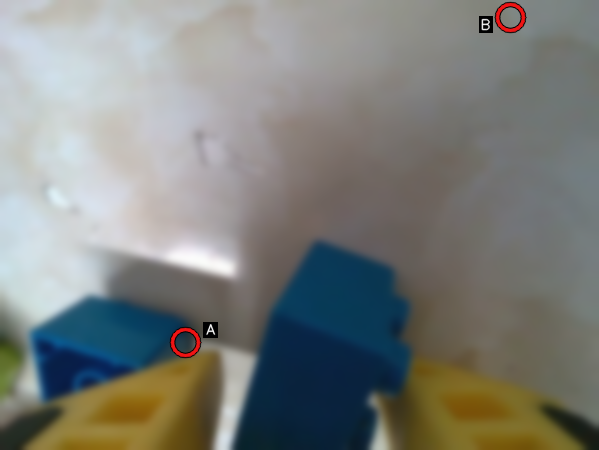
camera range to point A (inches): 4.0
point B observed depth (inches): 2.5
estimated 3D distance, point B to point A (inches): 4.1
